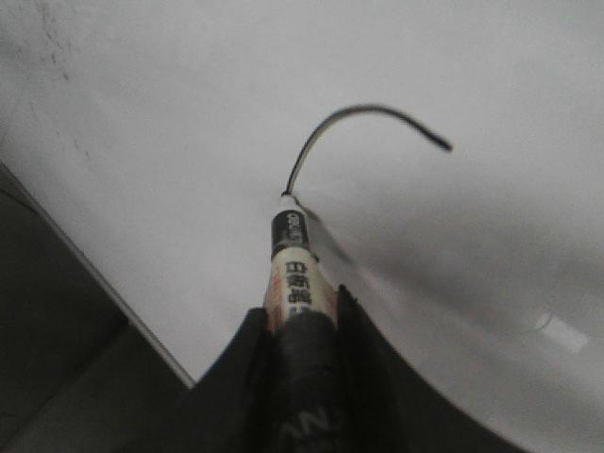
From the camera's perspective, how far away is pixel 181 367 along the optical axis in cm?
41.2

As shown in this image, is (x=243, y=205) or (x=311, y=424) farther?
(x=243, y=205)

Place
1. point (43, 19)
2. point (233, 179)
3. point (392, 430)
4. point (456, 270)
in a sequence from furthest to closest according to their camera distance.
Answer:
point (43, 19)
point (233, 179)
point (456, 270)
point (392, 430)

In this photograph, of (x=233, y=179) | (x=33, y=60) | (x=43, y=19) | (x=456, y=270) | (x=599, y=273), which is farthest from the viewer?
(x=33, y=60)

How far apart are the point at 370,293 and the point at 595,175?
0.333 ft

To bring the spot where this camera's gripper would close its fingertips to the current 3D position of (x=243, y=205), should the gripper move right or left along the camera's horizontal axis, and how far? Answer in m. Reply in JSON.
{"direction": "left", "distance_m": 0.033}

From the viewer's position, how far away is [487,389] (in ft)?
0.57

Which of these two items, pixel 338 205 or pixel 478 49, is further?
pixel 338 205

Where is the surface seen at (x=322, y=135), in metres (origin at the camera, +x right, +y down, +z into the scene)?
(0.009, -0.032, 0.187)

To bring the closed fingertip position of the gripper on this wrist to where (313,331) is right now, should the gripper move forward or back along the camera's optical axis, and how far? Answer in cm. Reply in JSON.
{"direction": "back", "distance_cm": 1.9}

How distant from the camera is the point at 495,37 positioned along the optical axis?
0.13m

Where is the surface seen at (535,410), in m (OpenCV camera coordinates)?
(0.082, 0.067, 0.162)

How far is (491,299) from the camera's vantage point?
6.27 inches

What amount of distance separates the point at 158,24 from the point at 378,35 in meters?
0.13

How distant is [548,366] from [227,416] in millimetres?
125

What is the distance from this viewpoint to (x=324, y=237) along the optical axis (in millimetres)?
210

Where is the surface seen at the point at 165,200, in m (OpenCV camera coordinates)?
(-0.087, -0.010, 0.305)

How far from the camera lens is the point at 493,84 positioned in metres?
0.13

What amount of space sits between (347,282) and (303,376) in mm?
132

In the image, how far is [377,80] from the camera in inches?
6.29

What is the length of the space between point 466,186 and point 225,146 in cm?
12.8

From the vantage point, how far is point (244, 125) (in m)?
0.22

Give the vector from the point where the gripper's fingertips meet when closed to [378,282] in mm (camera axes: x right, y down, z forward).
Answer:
(31, -4, 79)

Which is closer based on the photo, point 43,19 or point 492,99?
point 492,99

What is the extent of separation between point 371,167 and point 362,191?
1.2cm

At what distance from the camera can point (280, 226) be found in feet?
0.56

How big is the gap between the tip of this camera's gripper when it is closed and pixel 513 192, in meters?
0.08
